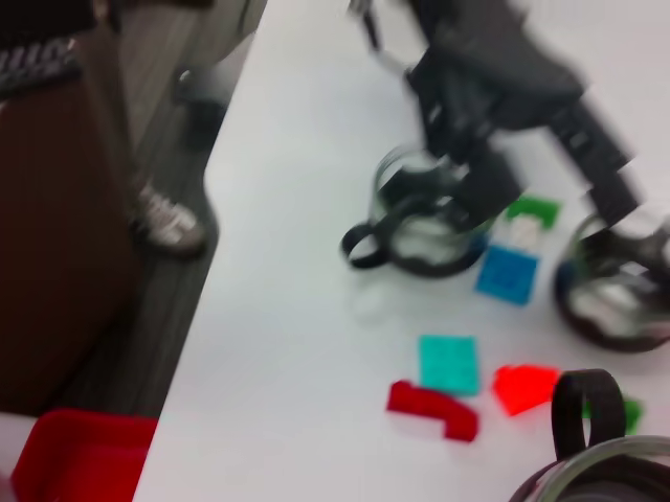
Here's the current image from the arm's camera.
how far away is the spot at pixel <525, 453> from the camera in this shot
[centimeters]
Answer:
33.8
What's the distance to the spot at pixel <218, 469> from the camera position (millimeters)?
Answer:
320
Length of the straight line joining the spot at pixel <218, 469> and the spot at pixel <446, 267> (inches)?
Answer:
6.8
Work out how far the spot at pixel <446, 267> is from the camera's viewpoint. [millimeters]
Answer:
382
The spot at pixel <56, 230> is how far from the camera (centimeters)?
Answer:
95.8
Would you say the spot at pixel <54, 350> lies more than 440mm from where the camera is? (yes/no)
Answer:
Yes
